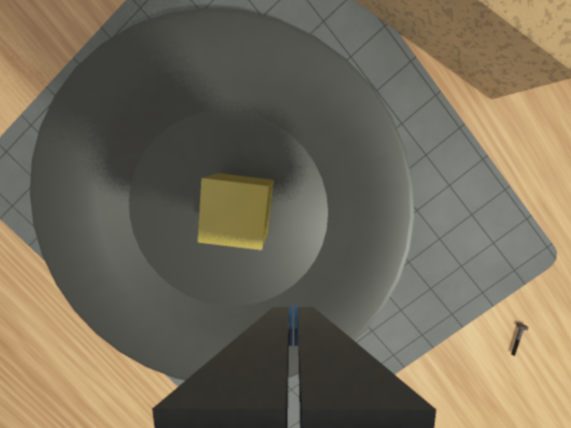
Q1. Is the camera more than 490 mm away from the point at (134, 355)?
A1. no

Q2. Is the camera more than 400 mm away from the plate at (191, 127)?
A2. no

Q3. Is the camera more than 100 mm away from the bolt at (518, 337)?
A3. yes

Q4. Is the camera more than 90 mm away from the block at (235, 210)?
A4. yes

